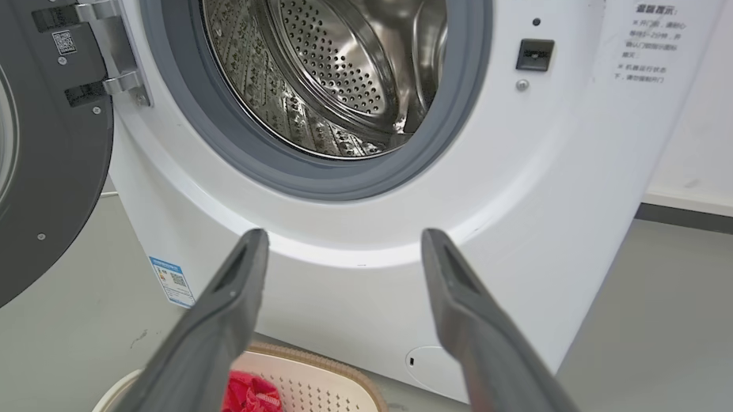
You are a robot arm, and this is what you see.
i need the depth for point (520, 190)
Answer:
about 34.4 centimetres
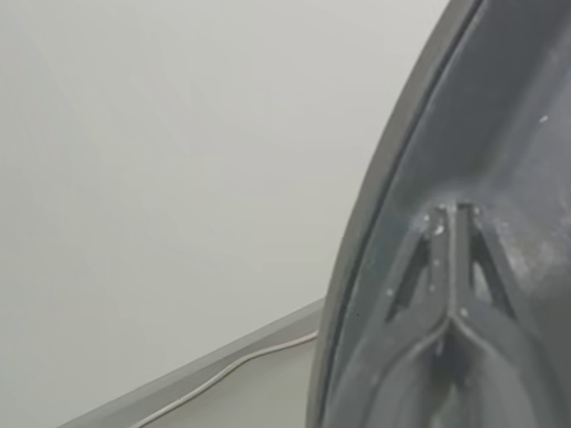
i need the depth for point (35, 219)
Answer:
about 68.7 centimetres
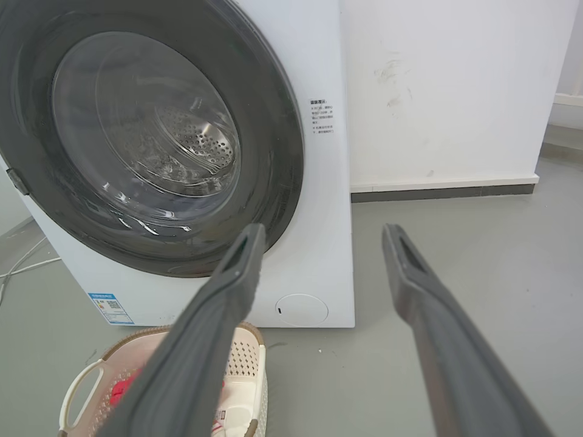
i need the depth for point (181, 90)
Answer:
about 46.9 centimetres
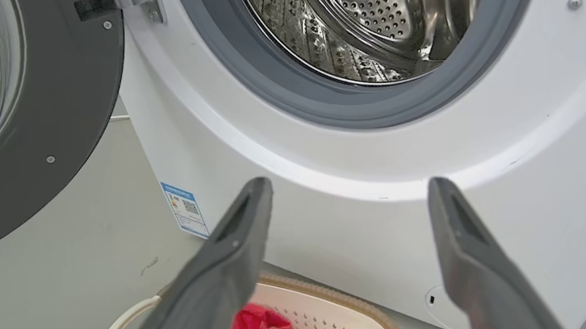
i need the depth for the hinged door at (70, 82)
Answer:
about 42.9 centimetres
